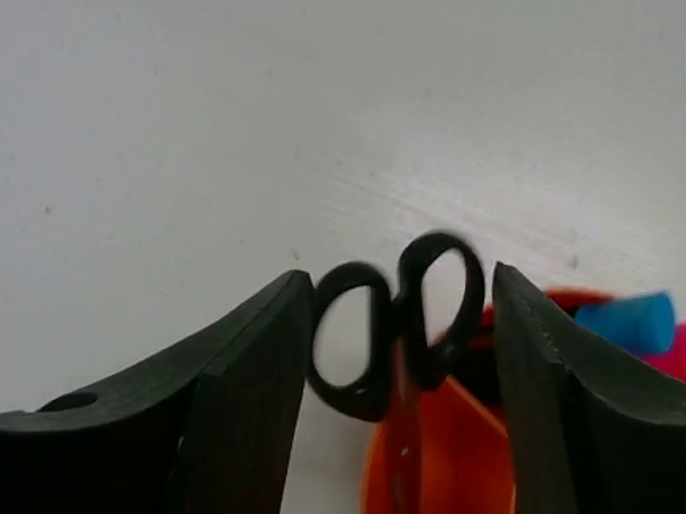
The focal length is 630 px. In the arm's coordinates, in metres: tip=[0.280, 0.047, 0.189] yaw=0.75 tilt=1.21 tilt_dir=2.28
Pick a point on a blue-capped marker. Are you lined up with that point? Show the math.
Blue-capped marker: pixel (637, 324)
Spot straight below the gripper: (389, 314)
Offset right in the image ≈ 0.086 m
Offset up in the image ≈ -0.001 m
Image right, in the arm's axes = (cos(yaw), sin(yaw)) = (cos(0.75), sin(0.75)) = (0.732, 0.682)
Image up, in the arm's axes = (-sin(yaw), cos(yaw)) = (-0.682, 0.732)
Move = offset right × image right + offset up × image up = 0.086 × (0.732, 0.682) + (-0.001) × (-0.682, 0.732) = (0.064, 0.058) m
Goal = tip + move = (0.280, 0.047) + (0.064, 0.058) = (0.344, 0.105) m
Length of the move = √(0.064² + 0.058²) = 0.086 m
Lined up (within 0.02 m)? 0.086 ≥ 0.02, so no
